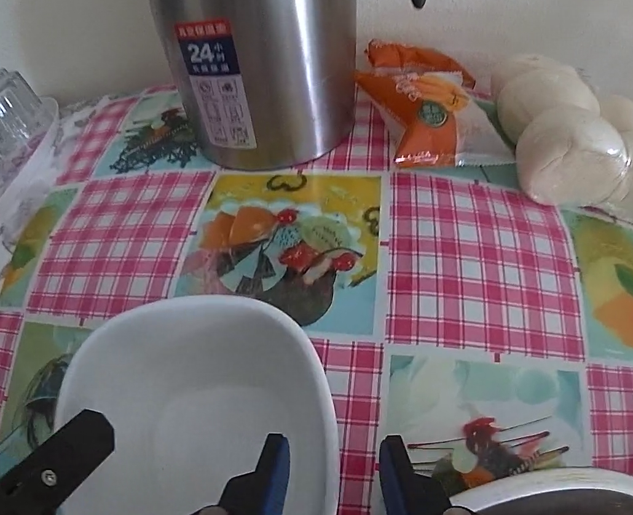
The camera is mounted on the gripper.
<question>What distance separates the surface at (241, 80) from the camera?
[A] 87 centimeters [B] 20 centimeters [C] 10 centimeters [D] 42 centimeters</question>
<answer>[B] 20 centimeters</answer>
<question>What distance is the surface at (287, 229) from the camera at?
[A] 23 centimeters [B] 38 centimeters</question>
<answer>[A] 23 centimeters</answer>
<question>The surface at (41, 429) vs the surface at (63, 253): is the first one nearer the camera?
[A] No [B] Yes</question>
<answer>[B] Yes</answer>
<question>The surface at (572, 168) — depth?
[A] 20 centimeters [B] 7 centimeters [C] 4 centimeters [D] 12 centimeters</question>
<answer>[A] 20 centimeters</answer>
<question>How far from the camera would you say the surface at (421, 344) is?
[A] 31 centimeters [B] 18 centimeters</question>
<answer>[B] 18 centimeters</answer>
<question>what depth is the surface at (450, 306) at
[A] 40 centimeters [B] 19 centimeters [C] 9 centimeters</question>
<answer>[B] 19 centimeters</answer>
